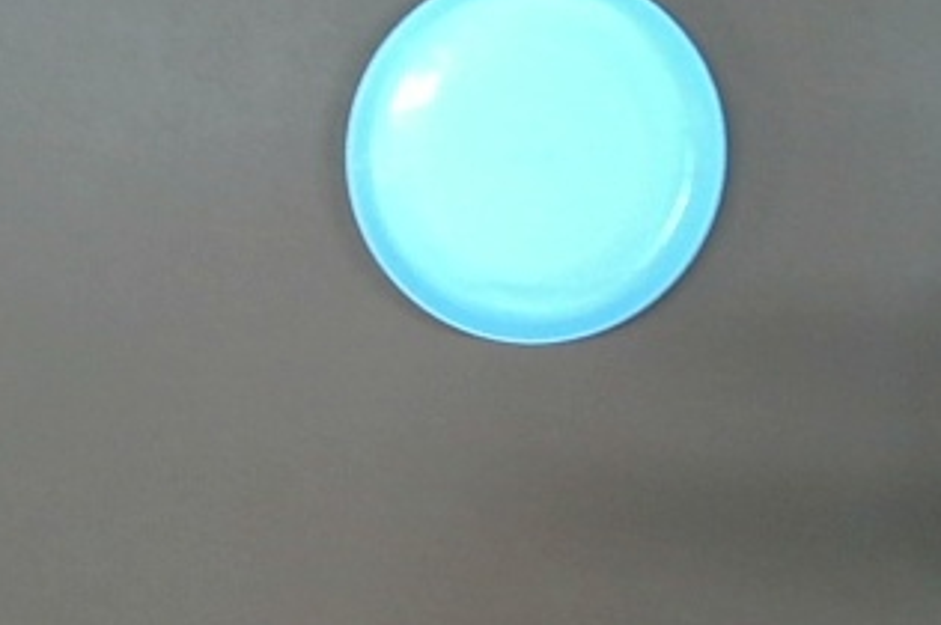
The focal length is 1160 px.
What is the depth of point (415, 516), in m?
0.628
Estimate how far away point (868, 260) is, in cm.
58.4
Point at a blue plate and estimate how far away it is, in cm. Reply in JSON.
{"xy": [537, 156], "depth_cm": 58.3}
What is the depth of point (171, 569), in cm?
64.6
